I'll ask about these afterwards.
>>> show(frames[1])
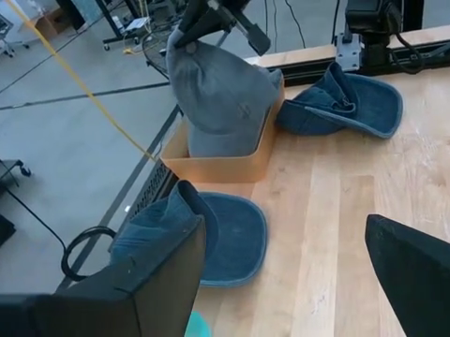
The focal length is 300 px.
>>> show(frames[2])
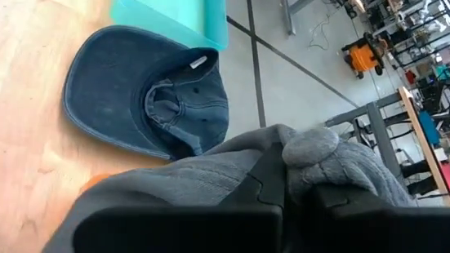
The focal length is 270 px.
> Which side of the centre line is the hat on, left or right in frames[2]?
left
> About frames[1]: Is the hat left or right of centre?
right
